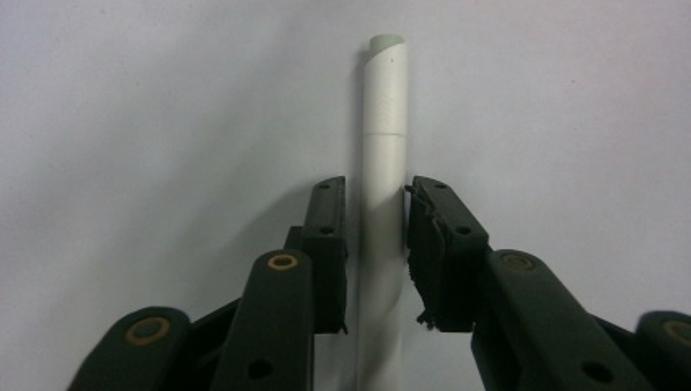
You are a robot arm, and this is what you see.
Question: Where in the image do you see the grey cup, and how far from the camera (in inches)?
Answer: I can't answer that: there isn't a grey cup in the photo.

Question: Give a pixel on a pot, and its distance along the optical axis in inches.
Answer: The camera can't see the pot from here.

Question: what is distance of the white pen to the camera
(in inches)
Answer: 4 inches

